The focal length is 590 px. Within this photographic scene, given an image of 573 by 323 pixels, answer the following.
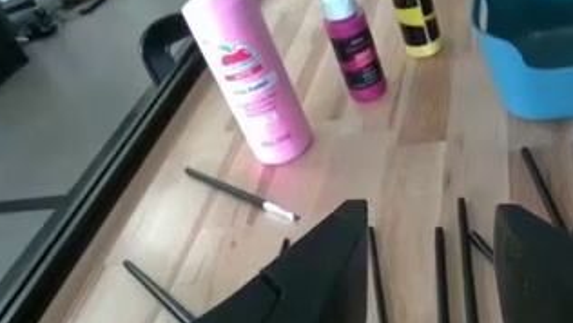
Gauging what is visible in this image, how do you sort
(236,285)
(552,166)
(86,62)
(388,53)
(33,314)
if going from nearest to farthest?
1. (552,166)
2. (236,285)
3. (33,314)
4. (388,53)
5. (86,62)

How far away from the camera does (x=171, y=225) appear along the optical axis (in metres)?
0.460

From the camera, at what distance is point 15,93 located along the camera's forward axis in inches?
130.11

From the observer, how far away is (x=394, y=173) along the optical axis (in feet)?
1.348

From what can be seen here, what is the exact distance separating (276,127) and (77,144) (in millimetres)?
2311

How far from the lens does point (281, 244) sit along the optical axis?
0.399 metres

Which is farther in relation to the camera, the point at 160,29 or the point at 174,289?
the point at 160,29

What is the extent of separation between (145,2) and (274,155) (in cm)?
352.3

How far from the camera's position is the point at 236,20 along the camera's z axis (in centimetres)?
40.1

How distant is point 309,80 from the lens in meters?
0.553

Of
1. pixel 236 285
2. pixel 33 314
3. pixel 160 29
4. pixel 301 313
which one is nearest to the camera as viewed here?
pixel 301 313

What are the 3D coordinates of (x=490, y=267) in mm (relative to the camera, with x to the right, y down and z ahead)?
(115, 60, 319)

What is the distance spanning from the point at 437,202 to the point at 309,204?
94mm

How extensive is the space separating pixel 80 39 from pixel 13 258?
1851 millimetres

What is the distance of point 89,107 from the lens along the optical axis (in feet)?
9.351

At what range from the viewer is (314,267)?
0.257 feet

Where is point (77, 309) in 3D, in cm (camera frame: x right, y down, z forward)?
(-13.9, 10.0, 42.9)

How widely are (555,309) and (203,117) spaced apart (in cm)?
51.4

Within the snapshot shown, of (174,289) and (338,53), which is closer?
(174,289)

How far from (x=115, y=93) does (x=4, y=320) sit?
2.549 m

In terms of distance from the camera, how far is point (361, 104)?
492 millimetres

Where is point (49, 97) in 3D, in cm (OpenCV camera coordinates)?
(-115.3, -32.4, 311.3)

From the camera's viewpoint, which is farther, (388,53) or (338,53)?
(388,53)
